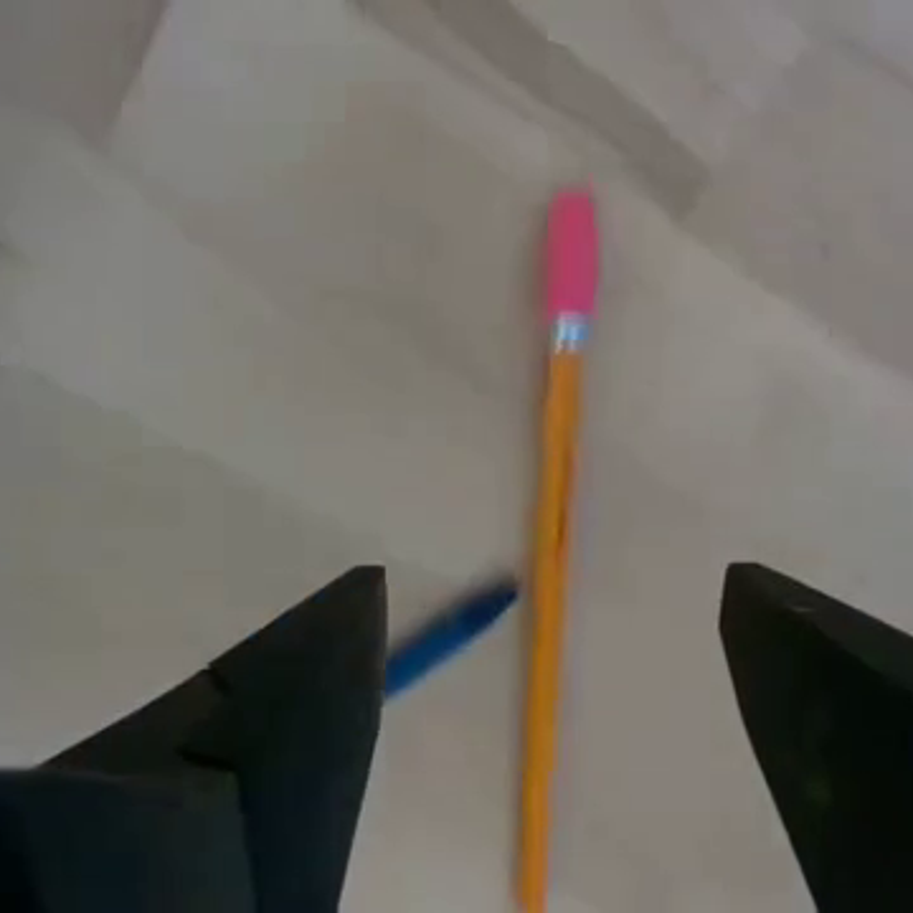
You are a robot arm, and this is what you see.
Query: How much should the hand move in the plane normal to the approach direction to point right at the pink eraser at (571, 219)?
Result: right 0.9 cm; up 4.5 cm
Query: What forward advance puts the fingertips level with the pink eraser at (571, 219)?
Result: 7.8 cm
